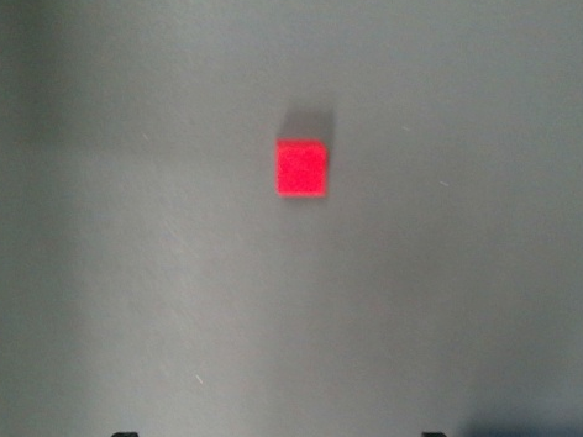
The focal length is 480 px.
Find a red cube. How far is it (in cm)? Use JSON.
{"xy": [300, 156], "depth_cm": 35.9}
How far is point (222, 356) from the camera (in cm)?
45.0
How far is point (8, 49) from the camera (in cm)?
32.8
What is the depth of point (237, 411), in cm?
48.0
